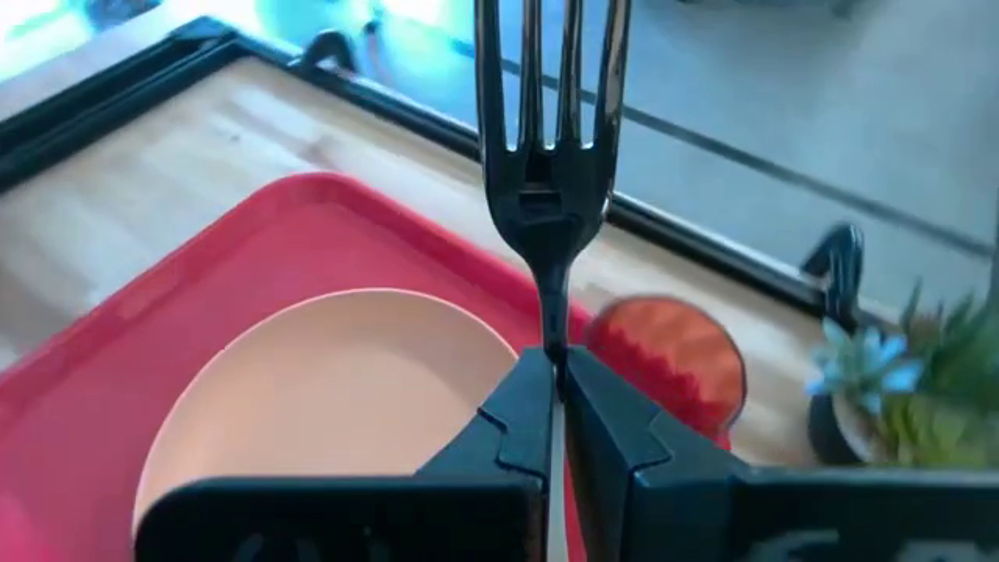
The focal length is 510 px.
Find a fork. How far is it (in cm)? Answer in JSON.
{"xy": [550, 180], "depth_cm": 10.3}
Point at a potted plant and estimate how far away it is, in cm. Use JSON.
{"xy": [903, 391], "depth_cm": 28.8}
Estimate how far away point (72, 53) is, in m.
0.62
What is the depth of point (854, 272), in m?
0.40
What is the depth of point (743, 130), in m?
1.94
